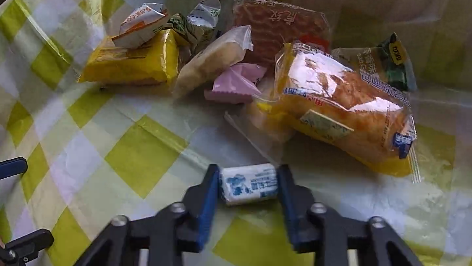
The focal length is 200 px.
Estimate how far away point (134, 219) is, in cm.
10.5
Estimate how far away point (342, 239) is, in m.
0.06
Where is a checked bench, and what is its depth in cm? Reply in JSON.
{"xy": [141, 154], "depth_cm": 13.6}
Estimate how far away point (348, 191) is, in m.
0.12
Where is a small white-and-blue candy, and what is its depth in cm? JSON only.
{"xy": [248, 184], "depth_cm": 11.0}
